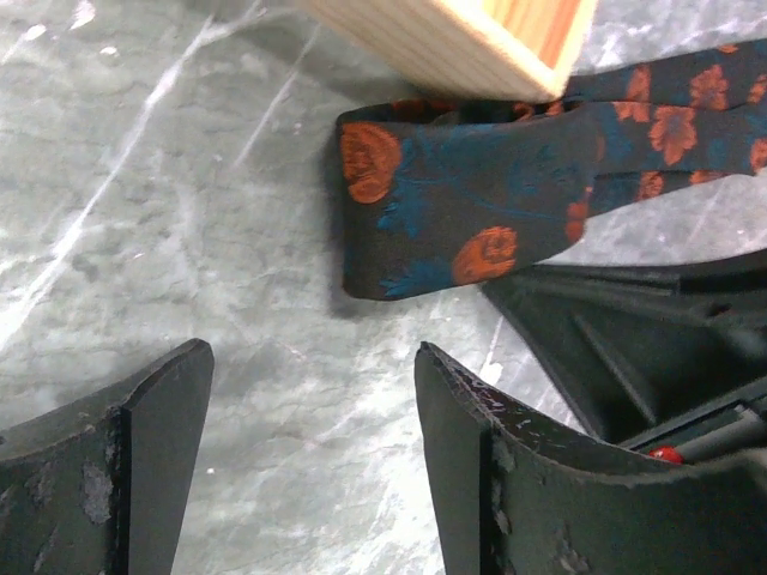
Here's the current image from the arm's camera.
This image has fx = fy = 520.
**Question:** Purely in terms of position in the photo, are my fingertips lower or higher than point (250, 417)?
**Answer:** Higher

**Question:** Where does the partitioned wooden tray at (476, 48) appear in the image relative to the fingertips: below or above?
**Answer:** Above

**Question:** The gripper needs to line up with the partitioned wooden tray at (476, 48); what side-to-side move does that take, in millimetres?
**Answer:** 47 millimetres to the right

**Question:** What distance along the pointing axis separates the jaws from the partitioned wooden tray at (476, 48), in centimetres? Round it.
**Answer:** Approx. 7 centimetres

